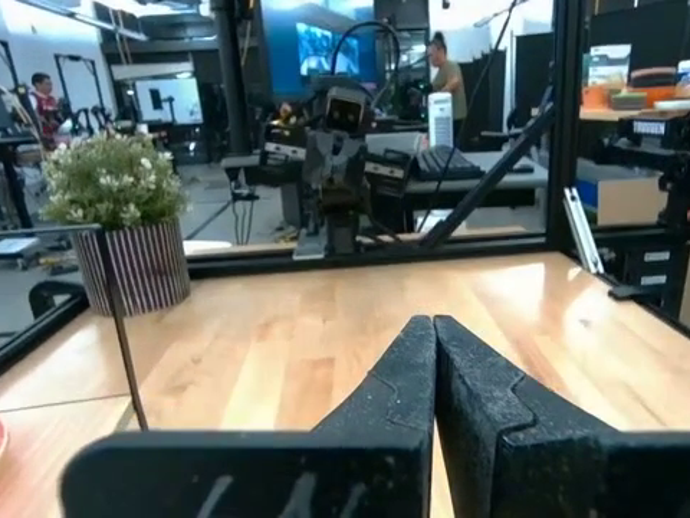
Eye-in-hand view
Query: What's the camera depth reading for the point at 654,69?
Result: 229.5 centimeters
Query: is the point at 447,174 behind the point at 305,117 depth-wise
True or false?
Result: true
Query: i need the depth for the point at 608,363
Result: 42.1 centimeters
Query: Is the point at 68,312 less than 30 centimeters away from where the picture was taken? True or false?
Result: false
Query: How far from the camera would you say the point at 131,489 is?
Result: 3.8 centimeters
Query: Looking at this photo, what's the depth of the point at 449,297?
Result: 60.7 centimeters
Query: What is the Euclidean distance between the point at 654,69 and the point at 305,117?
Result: 251.5 centimeters
